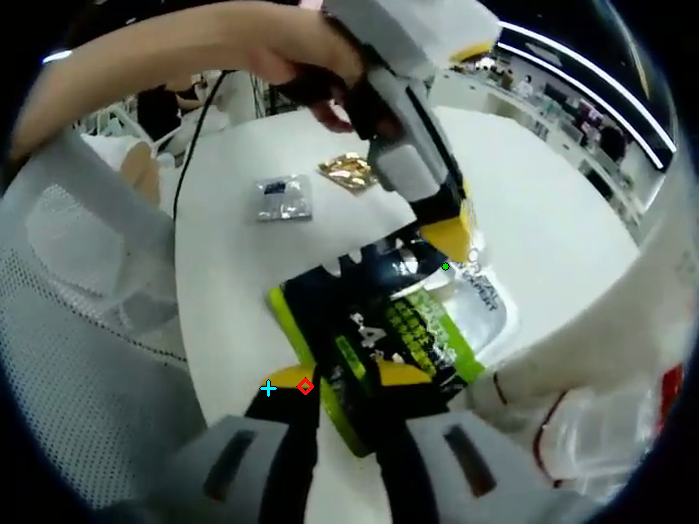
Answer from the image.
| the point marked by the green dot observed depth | 16.5 centimeters |
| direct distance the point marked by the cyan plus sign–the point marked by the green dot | 14.5 centimeters |
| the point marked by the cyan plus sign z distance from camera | 7.9 centimeters |
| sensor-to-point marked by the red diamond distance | 8.2 centimeters |
